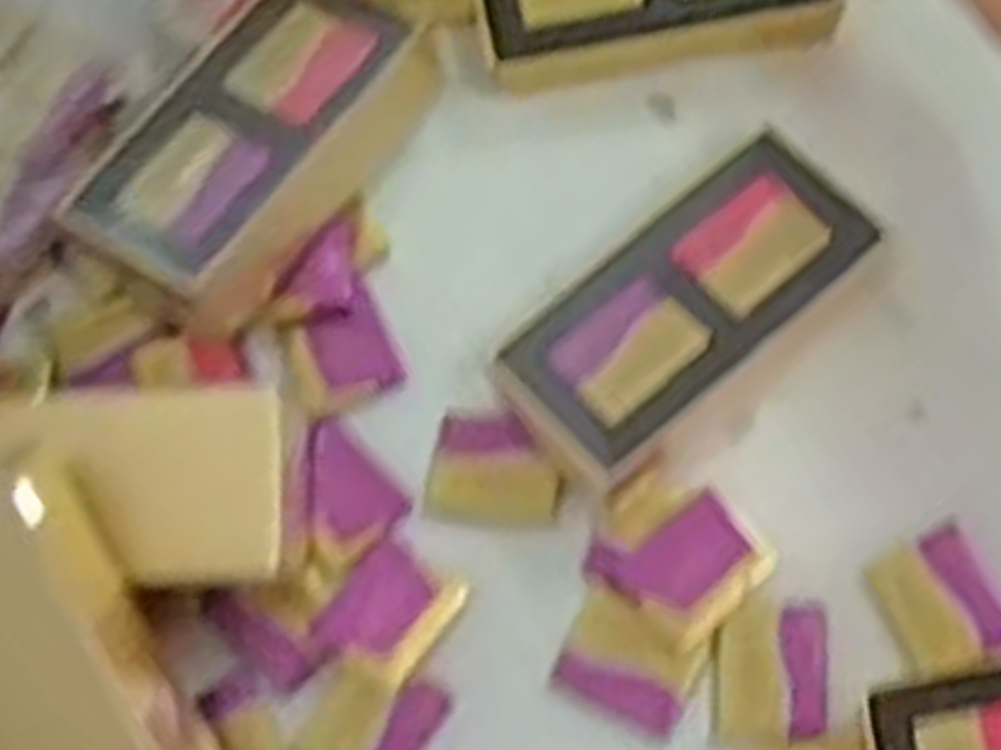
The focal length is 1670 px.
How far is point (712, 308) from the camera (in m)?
0.491
